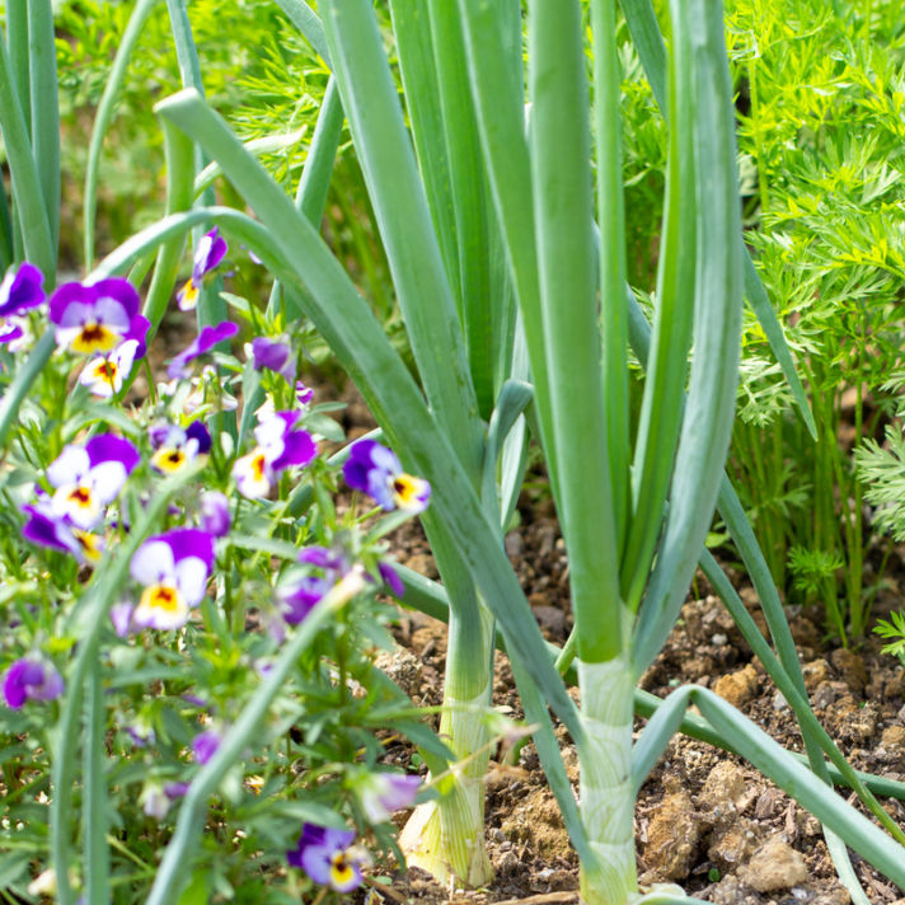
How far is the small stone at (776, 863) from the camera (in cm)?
116.9
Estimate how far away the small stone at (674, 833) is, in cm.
118.1
